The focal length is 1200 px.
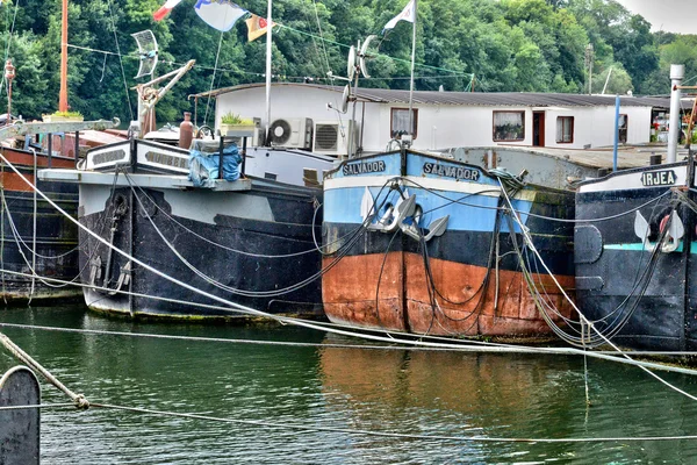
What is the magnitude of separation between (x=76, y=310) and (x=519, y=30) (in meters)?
58.2

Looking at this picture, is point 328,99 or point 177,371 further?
point 328,99

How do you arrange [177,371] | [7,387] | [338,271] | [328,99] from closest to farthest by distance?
[7,387] < [177,371] < [338,271] < [328,99]

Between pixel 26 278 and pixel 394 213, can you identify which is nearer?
pixel 394 213

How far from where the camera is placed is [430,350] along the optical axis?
18203 millimetres

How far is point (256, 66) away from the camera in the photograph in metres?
57.2

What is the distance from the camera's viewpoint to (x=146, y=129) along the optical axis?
24859 mm

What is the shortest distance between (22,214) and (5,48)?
27.2 m

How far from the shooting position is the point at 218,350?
18156mm

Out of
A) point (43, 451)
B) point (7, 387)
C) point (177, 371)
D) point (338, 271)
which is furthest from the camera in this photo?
point (338, 271)

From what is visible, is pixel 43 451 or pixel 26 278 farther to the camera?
pixel 26 278

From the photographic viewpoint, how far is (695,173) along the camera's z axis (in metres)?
15.9

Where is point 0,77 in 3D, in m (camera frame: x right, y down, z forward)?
(-13.04, -5.81, 45.16)

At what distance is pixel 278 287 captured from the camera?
20.8m

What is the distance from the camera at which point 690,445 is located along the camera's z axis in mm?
12836

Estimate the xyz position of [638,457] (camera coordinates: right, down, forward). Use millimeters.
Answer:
(2987, 2317, 12414)

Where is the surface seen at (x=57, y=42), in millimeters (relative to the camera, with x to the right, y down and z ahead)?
(-12088, -7890, 50031)

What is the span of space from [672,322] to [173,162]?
848cm

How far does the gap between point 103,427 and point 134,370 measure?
3.45 metres

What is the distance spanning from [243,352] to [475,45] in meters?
53.8

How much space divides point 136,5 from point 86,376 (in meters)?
38.1

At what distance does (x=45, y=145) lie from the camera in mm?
25344

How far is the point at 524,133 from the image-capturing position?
24641 millimetres
